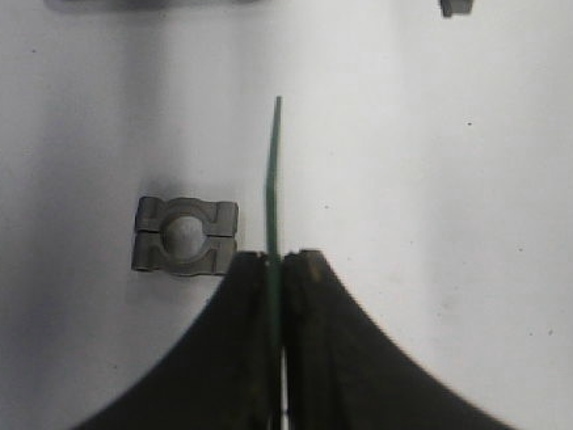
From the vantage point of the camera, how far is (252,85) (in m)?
0.37

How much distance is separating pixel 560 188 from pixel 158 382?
12.21 inches

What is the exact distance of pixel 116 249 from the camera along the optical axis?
34.2cm

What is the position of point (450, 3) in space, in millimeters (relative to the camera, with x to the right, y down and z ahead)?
(36, -47, 139)

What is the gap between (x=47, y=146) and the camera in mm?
361

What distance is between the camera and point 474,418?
0.229ft

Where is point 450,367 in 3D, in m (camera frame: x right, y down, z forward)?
(0.078, 0.072, 0.320)

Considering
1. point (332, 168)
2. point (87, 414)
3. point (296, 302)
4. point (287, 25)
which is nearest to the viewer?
point (296, 302)

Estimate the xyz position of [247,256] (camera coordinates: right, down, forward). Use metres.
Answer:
(-0.007, 0.008, 0.123)

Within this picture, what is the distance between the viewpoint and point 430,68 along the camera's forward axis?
36.6 cm

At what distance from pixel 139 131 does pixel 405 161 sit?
0.15 m

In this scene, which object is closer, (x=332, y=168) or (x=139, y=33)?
(x=332, y=168)

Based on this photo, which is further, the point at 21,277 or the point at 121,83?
the point at 121,83

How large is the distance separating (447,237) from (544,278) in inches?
1.97

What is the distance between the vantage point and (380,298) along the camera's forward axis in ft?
1.08

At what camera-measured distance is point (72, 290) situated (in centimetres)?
33.7

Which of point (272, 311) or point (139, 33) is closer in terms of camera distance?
point (272, 311)

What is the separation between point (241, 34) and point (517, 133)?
6.58 inches

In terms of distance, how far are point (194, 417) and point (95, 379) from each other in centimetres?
27.6

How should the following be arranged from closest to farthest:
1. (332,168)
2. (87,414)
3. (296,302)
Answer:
(296,302)
(87,414)
(332,168)

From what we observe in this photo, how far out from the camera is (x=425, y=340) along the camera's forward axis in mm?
324

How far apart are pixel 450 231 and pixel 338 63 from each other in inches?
4.52

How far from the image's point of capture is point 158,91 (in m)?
0.37
